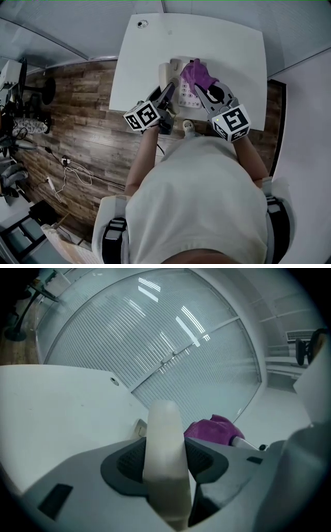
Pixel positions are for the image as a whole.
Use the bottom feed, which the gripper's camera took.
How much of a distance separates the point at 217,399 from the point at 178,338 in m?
0.667

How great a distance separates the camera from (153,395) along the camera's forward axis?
604 millimetres

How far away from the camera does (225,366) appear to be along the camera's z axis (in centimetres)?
63.7

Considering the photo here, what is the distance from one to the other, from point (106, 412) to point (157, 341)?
0.552 meters

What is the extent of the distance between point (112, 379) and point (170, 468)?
1.688 feet

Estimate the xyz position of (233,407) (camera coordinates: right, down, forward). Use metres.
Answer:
(0.821, 0.101, 0.781)

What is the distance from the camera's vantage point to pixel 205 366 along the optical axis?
607 mm

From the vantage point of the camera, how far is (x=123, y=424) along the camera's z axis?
24.2 centimetres

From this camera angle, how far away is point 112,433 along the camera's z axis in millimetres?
176

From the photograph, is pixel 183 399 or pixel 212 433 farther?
pixel 183 399

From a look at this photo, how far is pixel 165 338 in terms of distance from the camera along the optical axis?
494 millimetres

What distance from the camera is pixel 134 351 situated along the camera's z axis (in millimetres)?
485

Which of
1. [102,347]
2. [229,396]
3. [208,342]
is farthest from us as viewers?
[229,396]

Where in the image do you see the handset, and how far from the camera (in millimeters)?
[164,449], 81 millimeters

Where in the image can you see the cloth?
(214, 429)

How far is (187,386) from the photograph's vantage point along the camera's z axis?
0.629 metres

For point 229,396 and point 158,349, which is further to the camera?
point 229,396

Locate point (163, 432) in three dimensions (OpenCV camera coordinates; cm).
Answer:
(-0.4, 4.2, 9.4)

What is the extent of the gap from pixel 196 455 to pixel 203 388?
0.673 m
